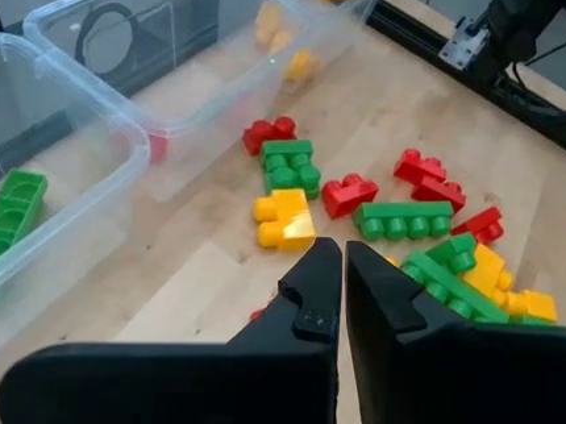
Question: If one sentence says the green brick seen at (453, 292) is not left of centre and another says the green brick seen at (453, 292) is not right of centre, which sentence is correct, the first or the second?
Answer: The first.

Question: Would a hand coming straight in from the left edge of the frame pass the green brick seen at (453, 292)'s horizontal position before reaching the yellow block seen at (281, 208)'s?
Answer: No.

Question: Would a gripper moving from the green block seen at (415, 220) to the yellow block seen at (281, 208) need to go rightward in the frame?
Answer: No.

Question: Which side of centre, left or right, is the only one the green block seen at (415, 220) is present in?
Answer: Right.

